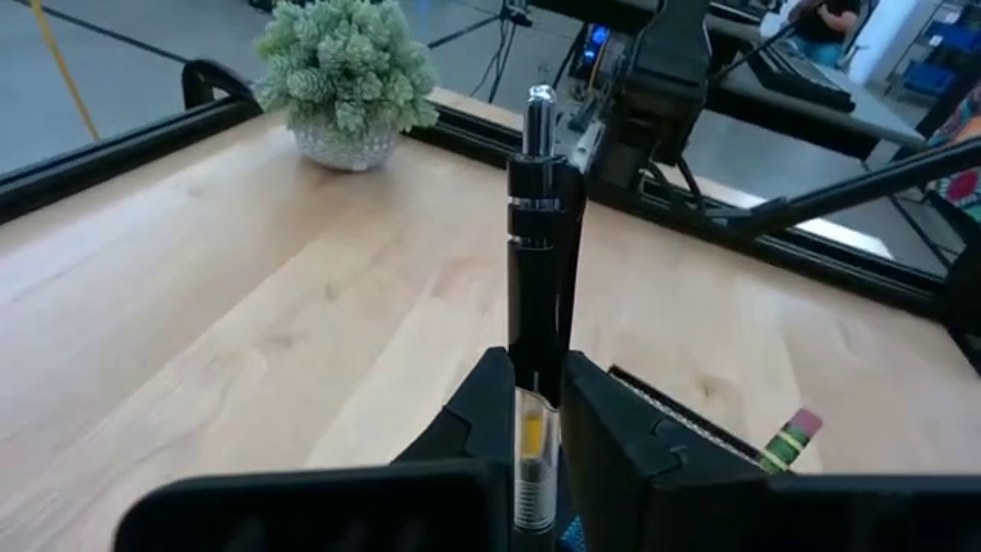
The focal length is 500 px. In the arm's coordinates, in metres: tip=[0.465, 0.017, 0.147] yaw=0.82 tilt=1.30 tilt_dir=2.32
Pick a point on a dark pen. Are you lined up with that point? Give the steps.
Dark pen: pixel (540, 262)
Where the gripper would land if it went straight down: (540, 368)
Error right in the picture ≈ -0.008 m
Error up in the picture ≈ 0.000 m
Picture right, in the arm's axes = (cos(yaw), sin(yaw)) = (cos(0.82), sin(0.82)) = (0.682, 0.731)
Picture up, in the arm's axes = (-sin(yaw), cos(yaw)) = (-0.731, 0.682)
Move = error right × picture right + error up × picture up = -0.008 × (0.682, 0.731) + 0.000 × (-0.731, 0.682) = (-0.005, -0.006) m
New position = tip + move = (0.465, 0.017) + (-0.005, -0.006) = (0.460, 0.011) m
Distance to move = √((-0.005)² + (-0.006)²) = 0.008 m
Lined up (within 0.02 m)? 0.008 < 0.02, so yes
